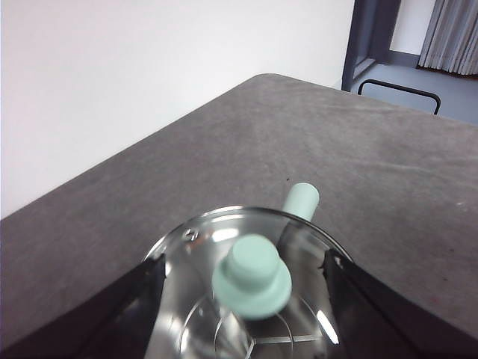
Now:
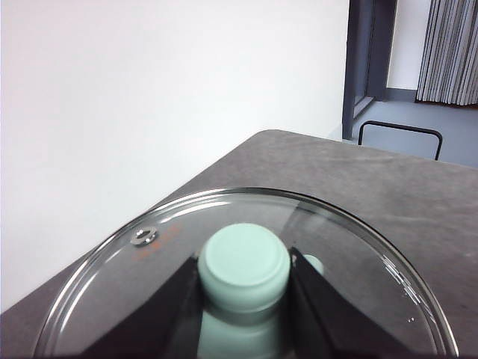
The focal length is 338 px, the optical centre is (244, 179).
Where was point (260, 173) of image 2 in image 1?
[255, 115]
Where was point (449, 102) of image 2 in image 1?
[451, 70]
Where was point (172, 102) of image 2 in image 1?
[168, 27]
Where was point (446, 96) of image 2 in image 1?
[448, 63]
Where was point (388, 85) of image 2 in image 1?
[391, 48]
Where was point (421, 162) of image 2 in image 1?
[420, 115]
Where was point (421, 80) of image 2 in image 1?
[425, 45]
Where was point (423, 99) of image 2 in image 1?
[425, 65]
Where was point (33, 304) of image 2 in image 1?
[15, 223]
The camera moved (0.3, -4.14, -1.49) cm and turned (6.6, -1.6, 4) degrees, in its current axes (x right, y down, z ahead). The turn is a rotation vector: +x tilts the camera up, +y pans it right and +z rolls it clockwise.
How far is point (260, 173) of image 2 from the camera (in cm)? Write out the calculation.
Match in image 1: (255, 115)
Lens distortion: small
Corrected for the turn = (255, 115) rotated by (-6.6, 1.6, -4) degrees = (261, 154)
Shift in y = 154 - 173 = -19 px
Pixels from centre = 154 - 179 = -25 px
Depth = (focal length × move down - pixels from centre × move ahead) / shift = (338 × (-4.14) - (-25) × (-1.49)) / (-19) = (-1399.32 - 37.25) / (-19) = -1436.57 / (-19) = 75.6 cm
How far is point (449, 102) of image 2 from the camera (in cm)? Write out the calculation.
Match in image 1: (451, 70)
Lens distortion: small
Corrected for the turn = (451, 70) rotated by (-6.6, 1.6, -4) degrees = (451, 96)
Shift in y = 96 - 102 = -6 px, too small to triangulate
Depth ≈ 294.2 cm
